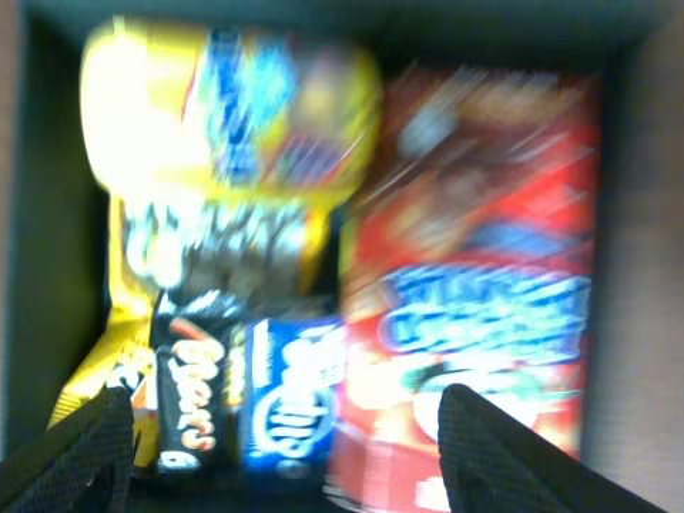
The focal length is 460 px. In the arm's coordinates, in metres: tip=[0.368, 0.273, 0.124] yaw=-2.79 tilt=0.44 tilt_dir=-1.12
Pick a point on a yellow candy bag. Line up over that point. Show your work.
Yellow candy bag: at (231, 113)
Going straight down, the gripper lands at: (289, 353)
Gap right in the image ≈ -0.017 m
Gap up in the image ≈ 0.079 m
Image right, in the arm's axes = (cos(yaw), sin(yaw)) = (cos(-2.79), sin(-2.79)) = (-0.939, -0.344)
Image up, in the arm's axes = (-sin(yaw), cos(yaw)) = (0.344, -0.939)
Move = gap right × image right + gap up × image up = -0.017 × (-0.939, -0.344) + 0.079 × (0.344, -0.939) = (0.043, -0.068) m
Target = tip + move = (0.368, 0.273) + (0.043, -0.068) = (0.411, 0.205) m
Length of the move = √(0.043² + (-0.068)²) = 0.080 m
Lined up already (within 0.02 m)? 0.080 ≥ 0.02, so no
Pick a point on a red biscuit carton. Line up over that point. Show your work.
Red biscuit carton: at (472, 227)
Going straight down, the gripper lands at: (289, 353)
Gap right in the image ≈ 0.058 m
Gap up in the image ≈ 0.044 m
Image right, in the arm's axes = (cos(yaw), sin(yaw)) = (cos(-2.79), sin(-2.79)) = (-0.939, -0.344)
Image up, in the arm's axes = (-sin(yaw), cos(yaw)) = (0.344, -0.939)
Move = gap right × image right + gap up × image up = 0.058 × (-0.939, -0.344) + 0.044 × (0.344, -0.939) = (-0.039, -0.061) m
Target = tip + move = (0.368, 0.273) + (-0.039, -0.061) = (0.329, 0.212) m
Length of the move = √((-0.039)² + (-0.061)²) = 0.072 m
Lined up already (within 0.02 m)? 0.072 ≥ 0.02, so no
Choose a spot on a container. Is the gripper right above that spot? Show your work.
Container: at (579, 36)
Going straight down, the gripper lands at: (289, 353)
Gap right in the image ≈ 0.089 m
Gap up in the image ≈ 0.101 m
Image right, in the arm's axes = (cos(yaw), sin(yaw)) = (cos(-2.79), sin(-2.79)) = (-0.939, -0.344)
Image up, in the arm's axes = (-sin(yaw), cos(yaw)) = (0.344, -0.939)
Move = gap right × image right + gap up × image up = 0.089 × (-0.939, -0.344) + 0.101 × (0.344, -0.939) = (-0.049, -0.125) m
Target = tip + move = (0.368, 0.273) + (-0.049, -0.125) = (0.319, 0.148) m
Length of the move = √((-0.049)² + (-0.125)²) = 0.134 m
Lined up (within 0.02 m)? 0.134 ≥ 0.02, so no
